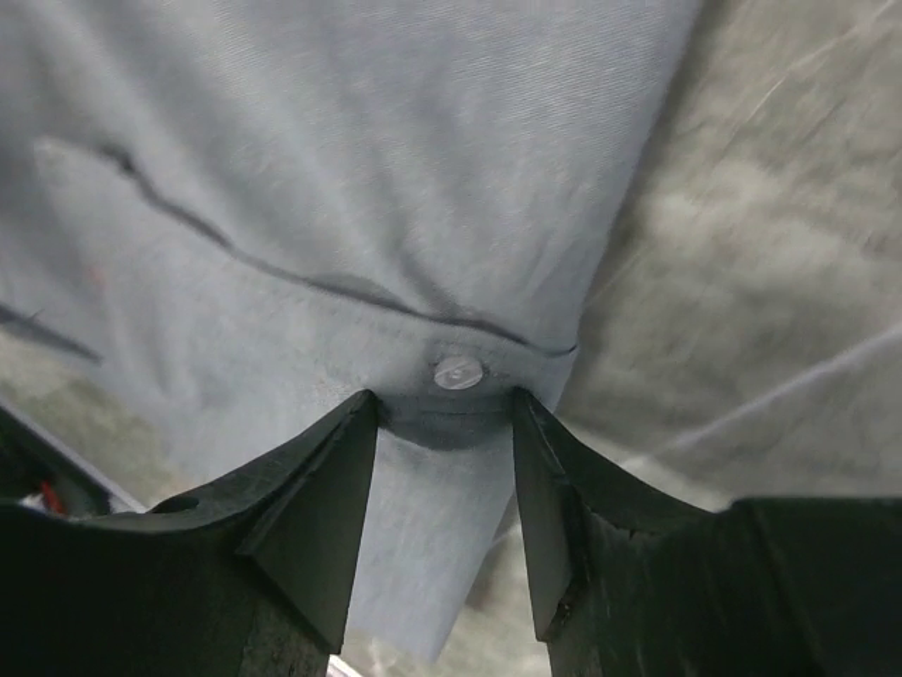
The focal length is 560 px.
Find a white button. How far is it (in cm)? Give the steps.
Location: (458, 373)
Edges: (434, 372), (484, 372)
Span in pixels = 484 − 434 = 50 px
True span ≈ 1.5 cm
Depth = focal length × true span / span in pixels = 560 × 1.5 / 50 = 16.8 cm
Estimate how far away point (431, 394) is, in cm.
16.2
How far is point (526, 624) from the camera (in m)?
0.210
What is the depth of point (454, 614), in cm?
21.1
